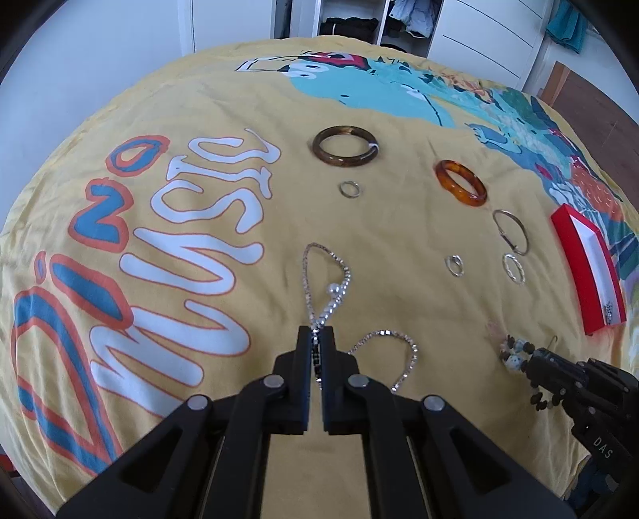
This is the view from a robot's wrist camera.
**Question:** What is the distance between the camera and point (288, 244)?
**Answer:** 17.8 cm.

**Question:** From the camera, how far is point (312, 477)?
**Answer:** 10.0 cm.

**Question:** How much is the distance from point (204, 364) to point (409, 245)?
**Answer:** 17.5 cm.

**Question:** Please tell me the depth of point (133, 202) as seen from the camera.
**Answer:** 17.7 cm.

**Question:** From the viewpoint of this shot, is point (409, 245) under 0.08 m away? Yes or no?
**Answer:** No.

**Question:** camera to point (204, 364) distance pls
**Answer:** 12.5 cm.

